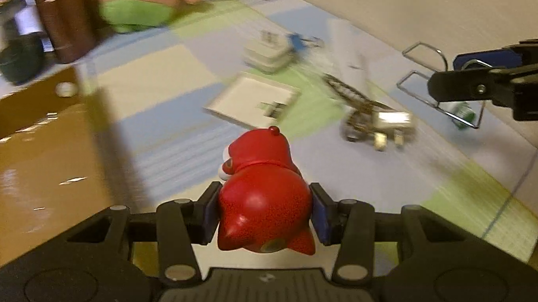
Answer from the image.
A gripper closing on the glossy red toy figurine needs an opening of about 1.5 inches.
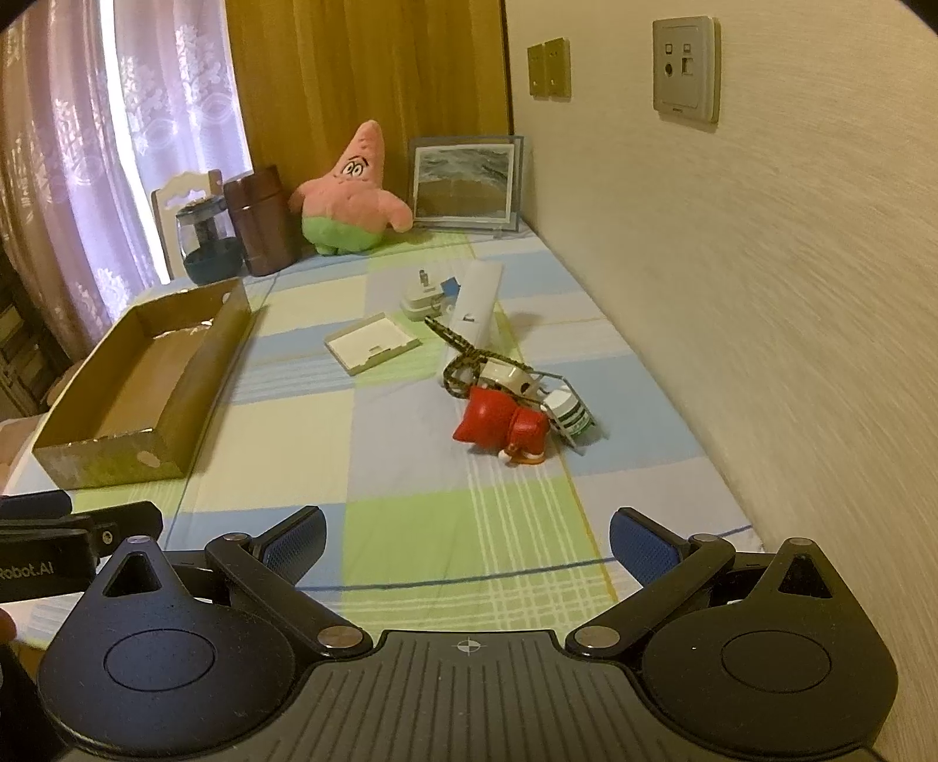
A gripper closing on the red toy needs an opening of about 1.5 inches.
